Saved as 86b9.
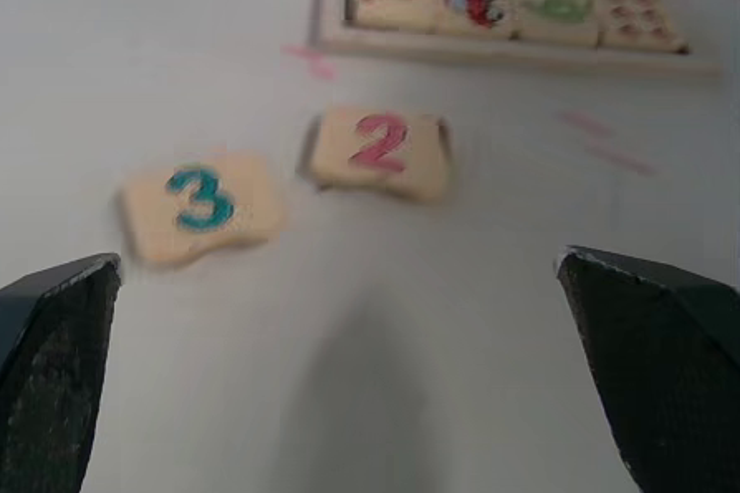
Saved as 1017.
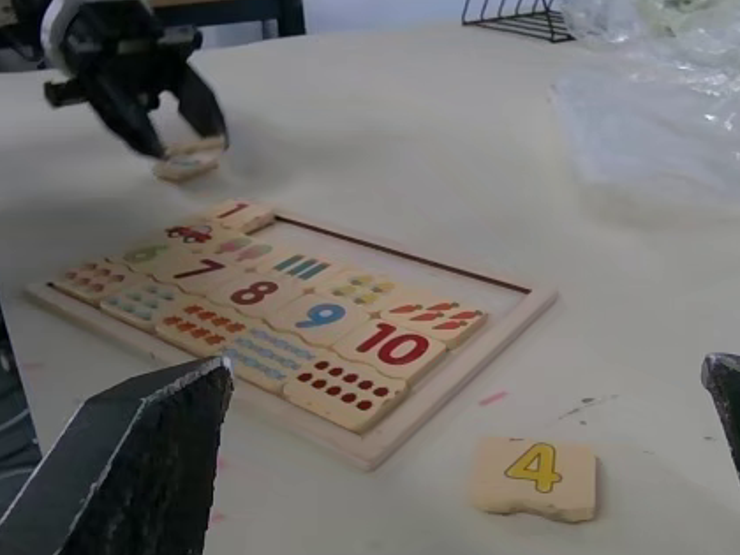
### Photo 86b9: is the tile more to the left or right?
left

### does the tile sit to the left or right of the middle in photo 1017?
right

